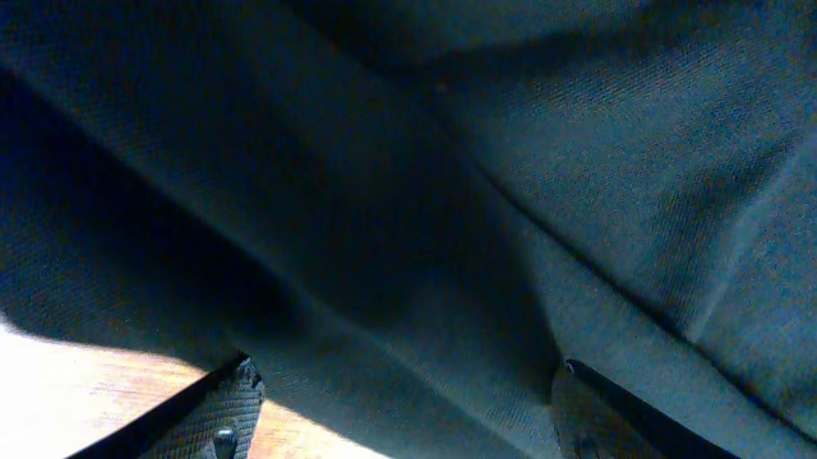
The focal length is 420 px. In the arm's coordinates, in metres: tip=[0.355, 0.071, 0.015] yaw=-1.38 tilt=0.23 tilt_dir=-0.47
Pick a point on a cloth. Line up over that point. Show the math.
Cloth: pixel (421, 196)
Spot straight below the gripper: (397, 349)
Gap right in the picture ~ 0.007 m
Gap up in the picture ~ 0.039 m
Picture right, in the arm's axes = (cos(yaw), sin(yaw)) = (cos(-1.38), sin(-1.38)) = (0.190, -0.982)
Picture up, in the arm's axes = (-sin(yaw), cos(yaw)) = (0.982, 0.190)
Move = gap right * picture right + gap up * picture up = 0.007 * (0.190, -0.982) + 0.039 * (0.982, 0.190) = (0.040, 0.001) m
Target = tip + move = (0.355, 0.071) + (0.040, 0.001) = (0.395, 0.072) m
Distance to move = sqrt(0.040**2 + 0.001**2) = 0.040 m
Lined up already (within 0.02 m)? 0.040 >= 0.02, so no
